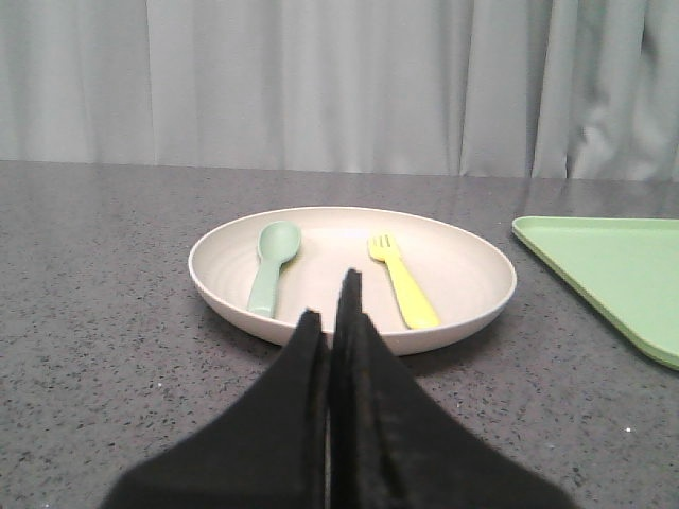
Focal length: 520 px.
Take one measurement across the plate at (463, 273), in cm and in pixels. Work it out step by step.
Real size ≈ 20.9 cm
Edges: (189, 264), (512, 293)
Size in pixels = √((512 - 189)² + (293 - 264)²) = 324 px
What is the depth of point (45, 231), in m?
0.48
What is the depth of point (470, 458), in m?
0.06
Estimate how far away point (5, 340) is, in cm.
30.6
